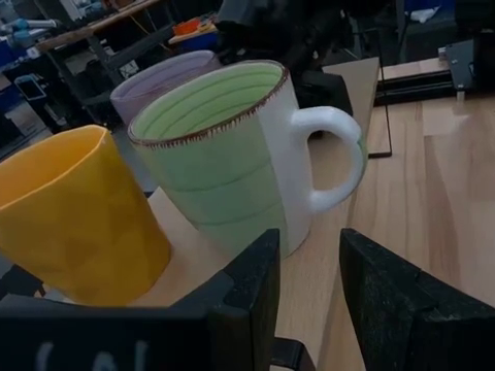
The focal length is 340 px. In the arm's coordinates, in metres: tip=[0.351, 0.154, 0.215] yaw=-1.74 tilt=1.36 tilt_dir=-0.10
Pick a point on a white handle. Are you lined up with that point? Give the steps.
White handle: at (316, 119)
Where the gripper would land, going straight down: below the image
Offset right in the image: about 0.009 m
Offset up in the image: about 0.071 m
Image right, in the arm's axes = (cos(yaw), sin(yaw)) = (cos(-1.74), sin(-1.74)) = (-0.168, -0.986)
Image up, in the arm's axes = (-sin(yaw), cos(yaw)) = (0.986, -0.168)
Move = offset right * image right + offset up * image up = 0.009 * (-0.168, -0.986) + 0.071 * (0.986, -0.168) = (0.068, -0.021) m
Goal = tip + move = (0.351, 0.154) + (0.068, -0.021) = (0.419, 0.133) m
Length of the move = sqrt(0.068^2 + (-0.021)^2) = 0.071 m
Lined up (within 0.02 m)? 0.071 >= 0.02, so no
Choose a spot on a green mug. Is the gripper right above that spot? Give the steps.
Green mug: at (219, 134)
Where the gripper would land, going straight down: below the image
Offset right in the image: about -0.030 m
Offset up in the image: about 0.048 m
Image right, in the arm's axes = (cos(yaw), sin(yaw)) = (cos(-1.74), sin(-1.74)) = (-0.168, -0.986)
Image up, in the arm's axes = (-sin(yaw), cos(yaw)) = (0.986, -0.168)
Move = offset right * image right + offset up * image up = -0.030 * (-0.168, -0.986) + 0.048 * (0.986, -0.168) = (0.052, 0.022) m
Goal = tip + move = (0.351, 0.154) + (0.052, 0.022) = (0.403, 0.176) m
Length of the move = sqrt(0.052^2 + 0.022^2) = 0.056 m
Lined up (within 0.02 m)? 0.056 >= 0.02, so no
